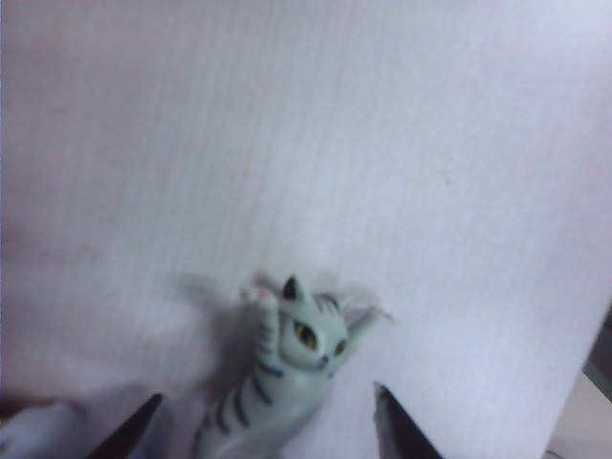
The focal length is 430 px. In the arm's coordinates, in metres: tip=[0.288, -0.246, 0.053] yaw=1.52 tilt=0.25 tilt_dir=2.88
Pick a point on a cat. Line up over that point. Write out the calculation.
Cat: at (286, 369)
Where the gripper would land: (272, 399)
Gap right in the picture ≈ 0.003 m
Gap up in the picture ≈ 0.007 m
Picture right, in the arm's axes = (cos(yaw), sin(yaw)) = (cos(1.52), sin(1.52)) = (0.051, 0.999)
Picture up, in the arm's axes = (-sin(yaw), cos(yaw)) = (-0.999, 0.051)
Move = gap right · picture right + gap up · picture up = 0.003 · (0.051, 0.999) + 0.007 · (-0.999, 0.051) = (-0.007, 0.003) m
New position = tip + move = (0.288, -0.246) + (-0.007, 0.003) = (0.281, -0.243) m
Length of the move = √((-0.007)² + 0.003²) = 0.008 m
Lined up before moving (within 0.02 m)? 0.008 < 0.02, so yes
